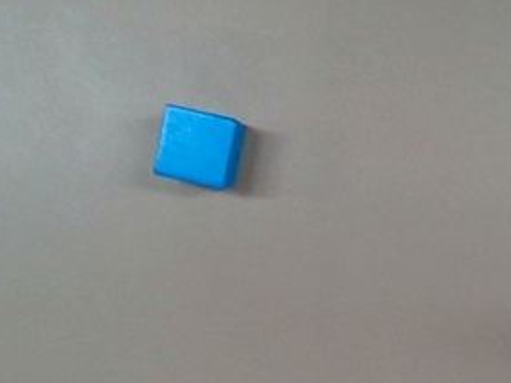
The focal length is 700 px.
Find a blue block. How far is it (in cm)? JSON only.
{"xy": [200, 148], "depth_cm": 47.4}
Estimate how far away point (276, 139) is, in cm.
51.9
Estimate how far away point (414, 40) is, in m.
0.511
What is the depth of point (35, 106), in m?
0.515
